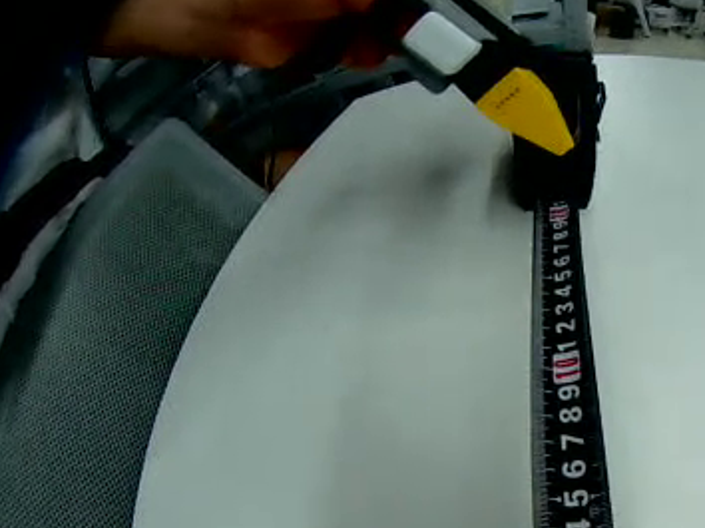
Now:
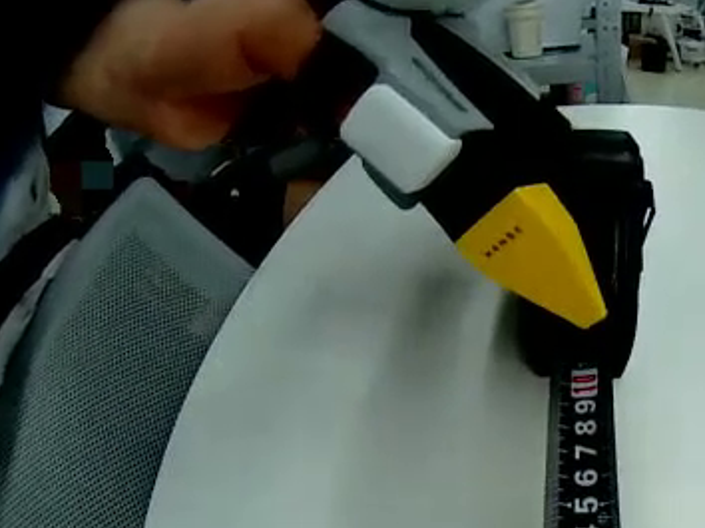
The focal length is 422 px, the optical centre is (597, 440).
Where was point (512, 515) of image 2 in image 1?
[504, 290]
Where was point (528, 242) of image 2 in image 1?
[523, 97]
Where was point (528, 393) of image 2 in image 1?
[515, 223]
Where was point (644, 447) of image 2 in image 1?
[604, 247]
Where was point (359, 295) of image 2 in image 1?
[374, 188]
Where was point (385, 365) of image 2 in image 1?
[400, 222]
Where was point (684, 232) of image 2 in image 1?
[635, 133]
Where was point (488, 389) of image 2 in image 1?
[485, 224]
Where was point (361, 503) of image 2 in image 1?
[381, 303]
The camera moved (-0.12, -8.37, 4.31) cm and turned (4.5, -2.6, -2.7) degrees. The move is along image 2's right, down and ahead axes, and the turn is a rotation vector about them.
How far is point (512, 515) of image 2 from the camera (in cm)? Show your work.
Same point in image 1: (504, 290)
Lens distortion: too large to triangulate
Estimated depth ≈ 14.8 cm
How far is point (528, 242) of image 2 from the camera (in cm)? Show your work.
Same point in image 1: (523, 97)
Lens distortion: too large to triangulate
Estimated depth ≈ 10.6 cm
